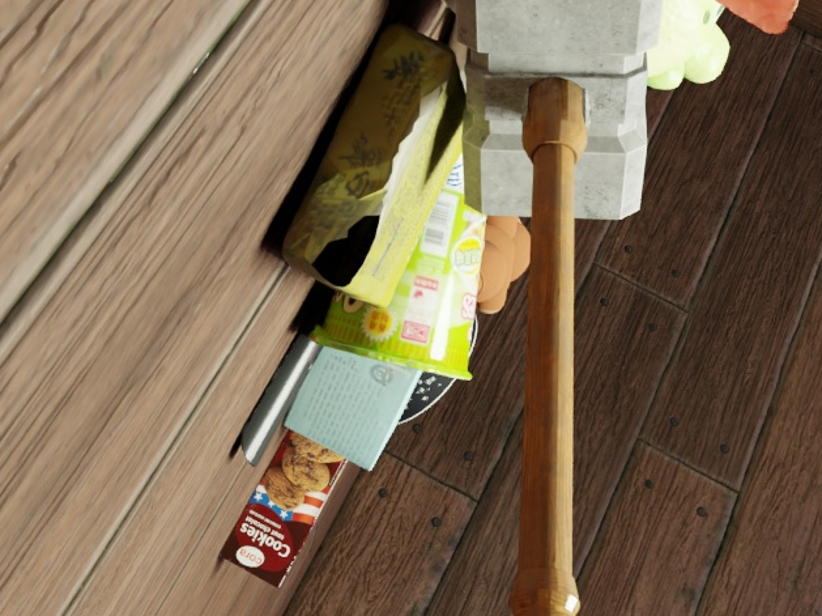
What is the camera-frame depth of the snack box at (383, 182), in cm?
59.4
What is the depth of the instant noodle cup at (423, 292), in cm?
72.0
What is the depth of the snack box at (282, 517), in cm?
94.3
